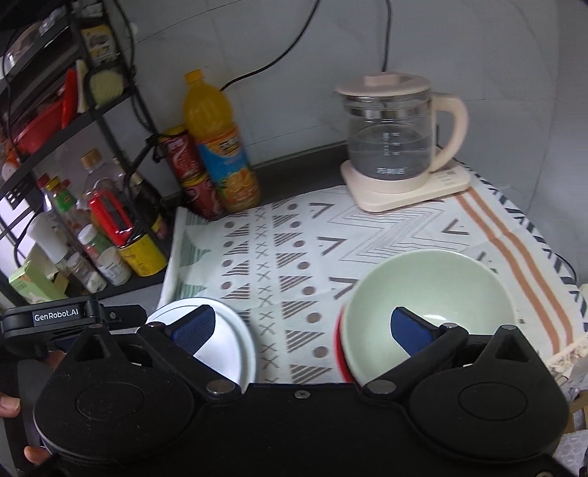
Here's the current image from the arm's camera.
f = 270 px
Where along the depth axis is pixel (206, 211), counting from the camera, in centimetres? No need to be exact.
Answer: 51 cm
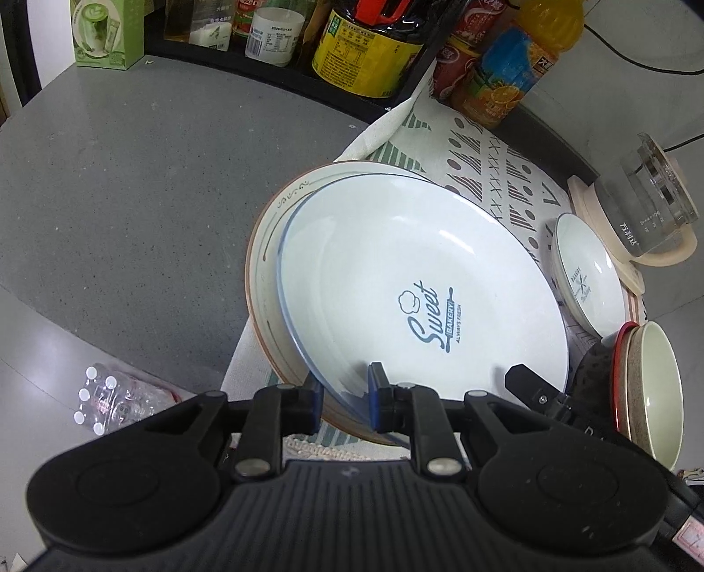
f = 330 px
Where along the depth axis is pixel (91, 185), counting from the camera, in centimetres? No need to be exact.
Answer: 19 cm
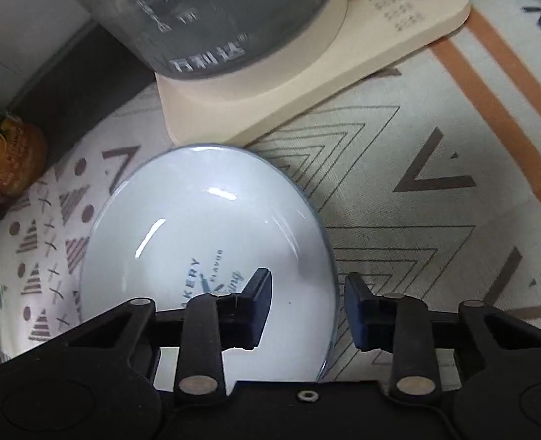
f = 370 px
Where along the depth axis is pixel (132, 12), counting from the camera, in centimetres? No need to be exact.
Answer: 14 cm
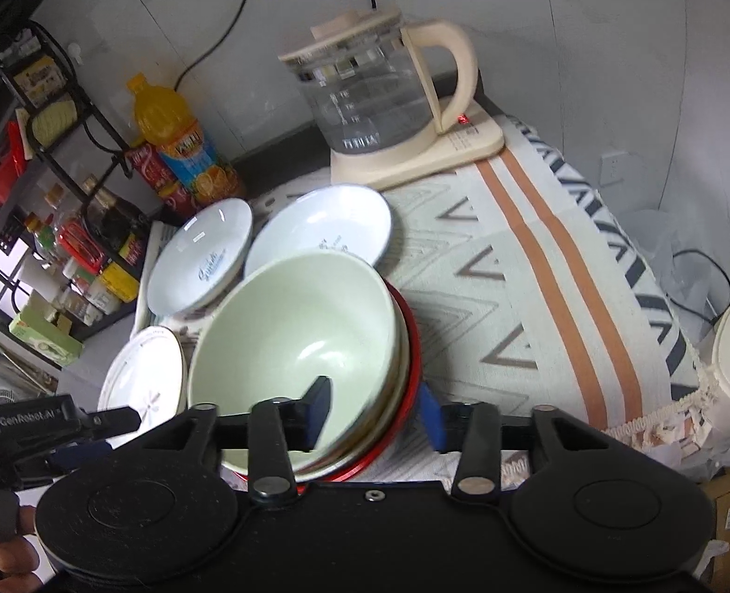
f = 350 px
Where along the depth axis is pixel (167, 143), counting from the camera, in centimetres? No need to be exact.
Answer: 41 cm
